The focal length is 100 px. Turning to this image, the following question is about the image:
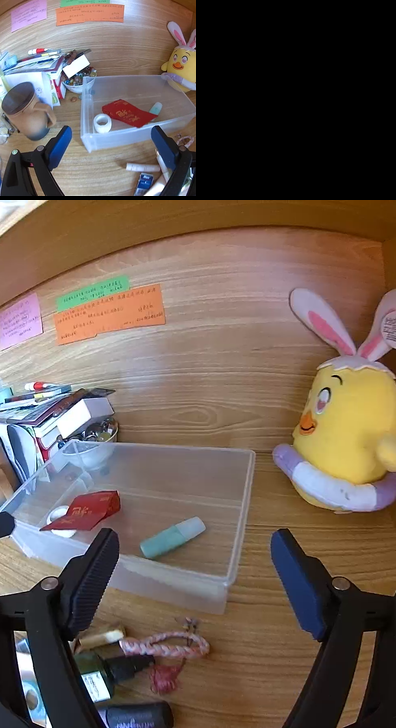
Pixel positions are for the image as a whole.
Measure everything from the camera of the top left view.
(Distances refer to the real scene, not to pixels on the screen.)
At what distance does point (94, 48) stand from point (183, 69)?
30.9cm

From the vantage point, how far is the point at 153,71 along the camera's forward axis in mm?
391

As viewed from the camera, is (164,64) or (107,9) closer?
(107,9)

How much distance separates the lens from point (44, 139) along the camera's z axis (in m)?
0.22

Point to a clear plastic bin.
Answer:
(176, 124)

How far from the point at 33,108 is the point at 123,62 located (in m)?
0.32

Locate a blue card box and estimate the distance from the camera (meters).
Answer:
(144,184), 0.126 meters

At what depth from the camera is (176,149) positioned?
0.06m

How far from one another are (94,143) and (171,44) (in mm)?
447

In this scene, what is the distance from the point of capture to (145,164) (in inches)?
6.03

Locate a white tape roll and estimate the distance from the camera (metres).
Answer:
(102, 123), 0.230 metres

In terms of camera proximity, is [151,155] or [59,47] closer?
[151,155]

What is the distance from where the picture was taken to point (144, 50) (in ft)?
1.08

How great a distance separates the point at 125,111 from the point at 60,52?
26.2 centimetres

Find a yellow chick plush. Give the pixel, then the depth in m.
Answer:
(185, 68), 0.241 m

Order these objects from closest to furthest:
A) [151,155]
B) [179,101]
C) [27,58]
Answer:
[151,155]
[179,101]
[27,58]

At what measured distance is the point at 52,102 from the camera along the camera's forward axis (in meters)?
0.29

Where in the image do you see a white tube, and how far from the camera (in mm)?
(143,167), 147 mm

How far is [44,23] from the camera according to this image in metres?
0.23

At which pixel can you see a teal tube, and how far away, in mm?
(156,108), 245 mm

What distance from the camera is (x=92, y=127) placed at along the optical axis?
23.6cm

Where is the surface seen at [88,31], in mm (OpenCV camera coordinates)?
(-36, -205, 275)

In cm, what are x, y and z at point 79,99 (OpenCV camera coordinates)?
(-5.7, 0.4, 31.5)
